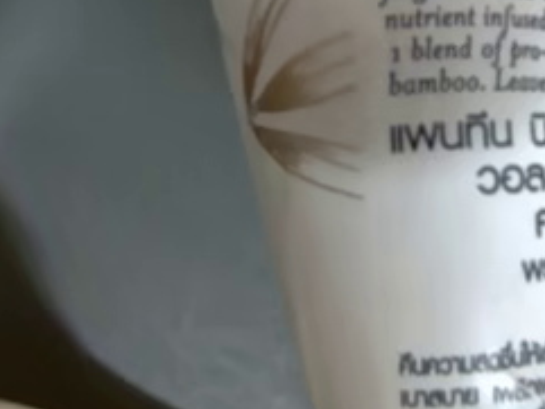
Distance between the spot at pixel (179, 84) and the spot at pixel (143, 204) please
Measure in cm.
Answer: 2.5 cm.
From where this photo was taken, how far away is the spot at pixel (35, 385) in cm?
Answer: 16.0 cm.
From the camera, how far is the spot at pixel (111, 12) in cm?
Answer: 13.6 cm.
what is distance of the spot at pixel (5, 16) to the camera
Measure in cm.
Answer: 13.5 cm.
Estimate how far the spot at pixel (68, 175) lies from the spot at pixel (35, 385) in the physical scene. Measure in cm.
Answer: 4.2 cm.
